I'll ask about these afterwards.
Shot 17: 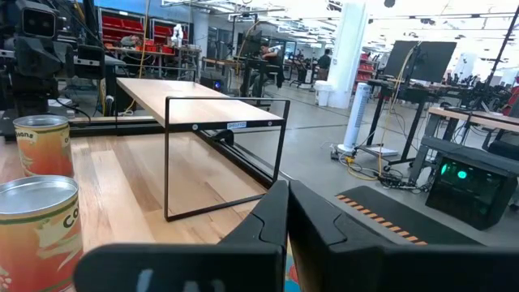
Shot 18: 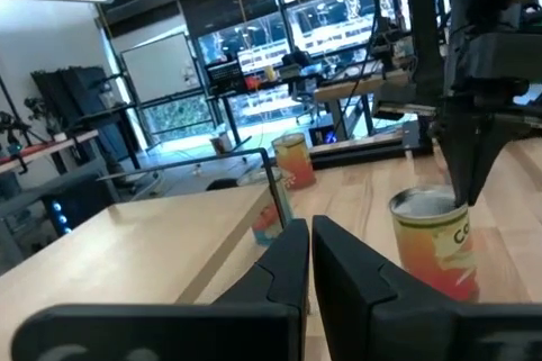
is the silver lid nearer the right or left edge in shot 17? Left
